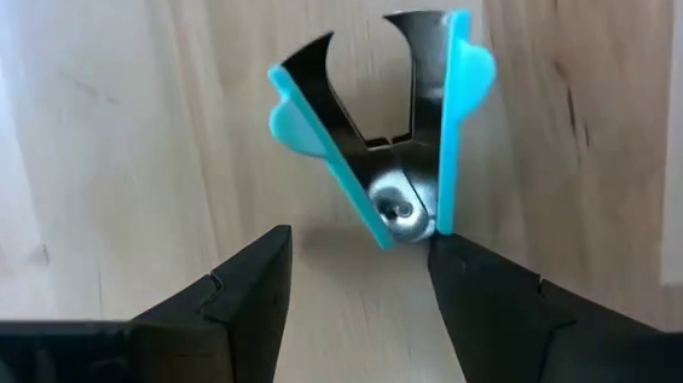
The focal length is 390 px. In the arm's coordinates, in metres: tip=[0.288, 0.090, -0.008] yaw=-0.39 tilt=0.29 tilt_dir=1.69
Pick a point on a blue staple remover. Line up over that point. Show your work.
Blue staple remover: at (422, 162)
Spot straight below the gripper: (363, 251)
Error right in the image ≈ 0.014 m
Error up in the image ≈ 0.025 m
Image right, in the arm's axes = (cos(yaw), sin(yaw)) = (cos(-0.39), sin(-0.39)) = (0.925, -0.380)
Image up, in the arm's axes = (-sin(yaw), cos(yaw)) = (0.380, 0.925)
Move = error right * image right + error up * image up = 0.014 * (0.925, -0.380) + 0.025 * (0.380, 0.925) = (0.022, 0.018) m
Goal = tip + move = (0.288, 0.090) + (0.022, 0.018) = (0.310, 0.108) m
Distance to move = sqrt(0.022^2 + 0.018^2) = 0.028 m
Lined up already (within 0.02 m)? 0.028 >= 0.02, so no
